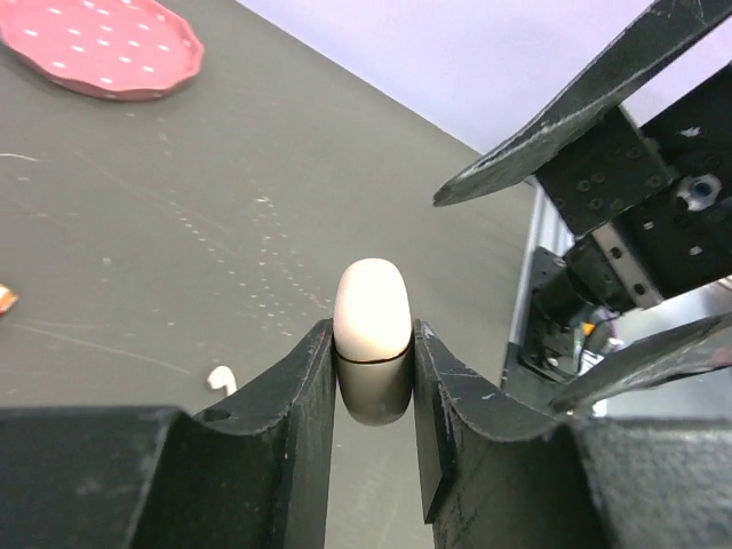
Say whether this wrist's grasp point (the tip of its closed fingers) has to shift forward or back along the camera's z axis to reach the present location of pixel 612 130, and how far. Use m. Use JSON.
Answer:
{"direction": "forward", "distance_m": 0.044}

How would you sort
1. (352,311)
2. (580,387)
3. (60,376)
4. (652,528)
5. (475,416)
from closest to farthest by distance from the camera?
(652,528) → (475,416) → (352,311) → (580,387) → (60,376)

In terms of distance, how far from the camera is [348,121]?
24.08 inches

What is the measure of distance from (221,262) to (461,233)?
0.996ft

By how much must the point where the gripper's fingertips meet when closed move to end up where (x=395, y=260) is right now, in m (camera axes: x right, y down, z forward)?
(0.025, -0.036, 0.352)

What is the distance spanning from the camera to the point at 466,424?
0.070 metres

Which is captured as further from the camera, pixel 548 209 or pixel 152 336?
pixel 548 209

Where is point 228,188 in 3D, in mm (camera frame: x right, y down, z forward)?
(-150, -91, 464)

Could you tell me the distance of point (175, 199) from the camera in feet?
1.408

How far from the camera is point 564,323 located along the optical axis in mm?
521

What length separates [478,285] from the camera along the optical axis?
533mm

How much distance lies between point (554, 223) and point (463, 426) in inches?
26.16

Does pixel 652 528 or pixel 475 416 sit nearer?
pixel 652 528

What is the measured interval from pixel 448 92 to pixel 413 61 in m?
0.074

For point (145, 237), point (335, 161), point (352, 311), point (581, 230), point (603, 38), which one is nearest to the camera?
point (352, 311)

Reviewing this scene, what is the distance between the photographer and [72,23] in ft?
1.622

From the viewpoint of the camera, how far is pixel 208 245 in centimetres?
41.7

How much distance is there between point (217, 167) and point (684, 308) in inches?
26.35

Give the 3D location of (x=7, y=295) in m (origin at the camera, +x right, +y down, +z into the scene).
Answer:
(-0.254, 0.014, 0.308)

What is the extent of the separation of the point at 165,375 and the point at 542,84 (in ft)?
2.097

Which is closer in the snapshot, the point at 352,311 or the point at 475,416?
the point at 475,416

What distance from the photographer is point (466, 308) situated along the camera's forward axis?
0.504 meters

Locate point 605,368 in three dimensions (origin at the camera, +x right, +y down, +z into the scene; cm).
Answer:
(8.7, 3.5, 16.6)

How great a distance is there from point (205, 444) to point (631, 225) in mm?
224

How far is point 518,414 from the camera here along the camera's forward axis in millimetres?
76

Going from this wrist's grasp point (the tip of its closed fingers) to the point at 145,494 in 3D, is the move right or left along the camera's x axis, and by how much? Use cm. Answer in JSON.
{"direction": "left", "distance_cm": 1.7}

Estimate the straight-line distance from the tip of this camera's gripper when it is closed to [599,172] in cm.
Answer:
13.2
